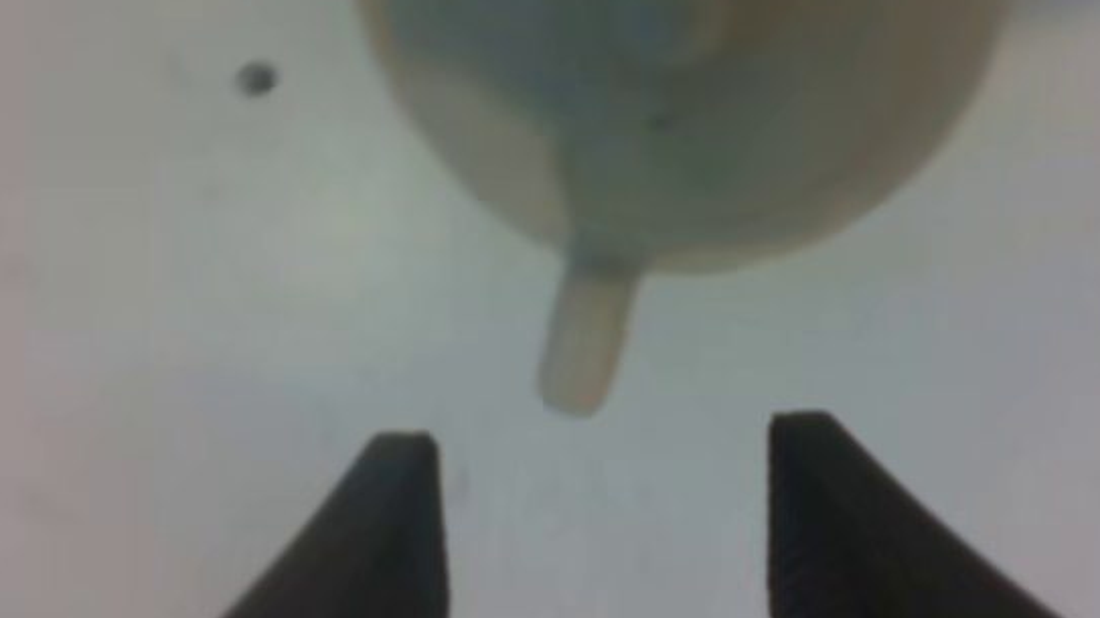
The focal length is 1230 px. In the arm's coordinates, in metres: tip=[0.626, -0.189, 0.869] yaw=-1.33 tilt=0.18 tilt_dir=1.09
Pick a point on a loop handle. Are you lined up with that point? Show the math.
Loop handle: at (584, 333)
Spot straight below the gripper: (623, 179)
Gap right in the image ≈ -0.007 m
Gap up in the image ≈ -0.032 m
Image right, in the arm's axes = (cos(yaw), sin(yaw)) = (cos(-1.33), sin(-1.33)) = (0.238, -0.971)
Image up, in the arm's axes = (-sin(yaw), cos(yaw)) = (0.971, 0.238)
Move = gap right · image right + gap up · image up = -0.007 · (0.238, -0.971) + (-0.032) · (0.971, 0.238) = (-0.033, -0.001) m
Target = tip + move = (0.626, -0.189) + (-0.033, -0.001) = (0.593, -0.190) m
Length of the move = √((-0.033)² + (-0.001)²) = 0.033 m
Lined up (within 0.02 m)? 0.033 ≥ 0.02, so no
